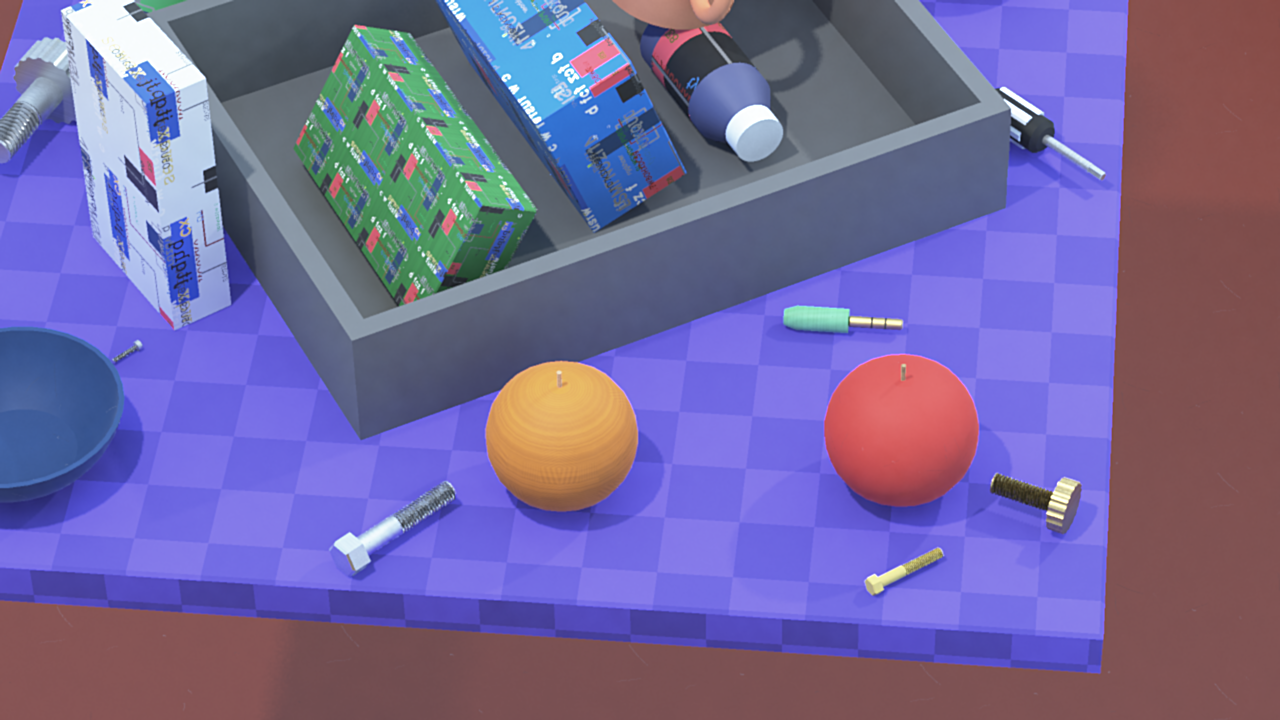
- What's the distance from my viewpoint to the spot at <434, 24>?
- 2.60 m
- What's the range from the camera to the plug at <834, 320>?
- 2.41 m
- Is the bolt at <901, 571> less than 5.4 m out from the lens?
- yep
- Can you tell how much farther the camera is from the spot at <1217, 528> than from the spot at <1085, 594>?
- 1.31 m
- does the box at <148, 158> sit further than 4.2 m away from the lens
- nope
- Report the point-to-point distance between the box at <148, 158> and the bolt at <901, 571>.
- 0.46 m
